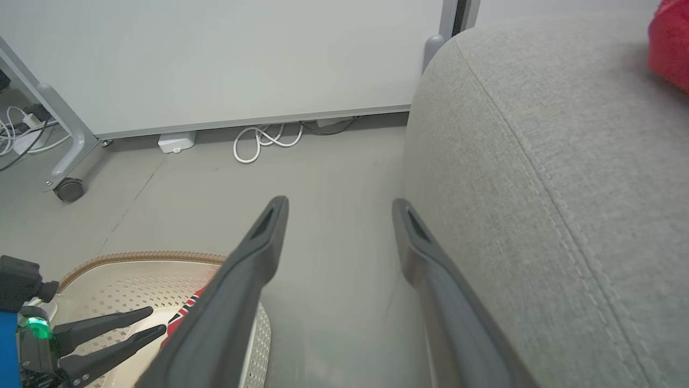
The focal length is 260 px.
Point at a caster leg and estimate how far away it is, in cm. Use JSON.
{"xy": [67, 185], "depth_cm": 63.6}
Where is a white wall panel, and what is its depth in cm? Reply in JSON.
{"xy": [242, 54], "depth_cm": 56.9}
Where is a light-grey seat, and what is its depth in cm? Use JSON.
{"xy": [565, 162], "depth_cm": 14.1}
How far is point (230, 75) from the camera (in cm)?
60.4
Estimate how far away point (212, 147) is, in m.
0.753
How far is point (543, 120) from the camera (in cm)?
16.4
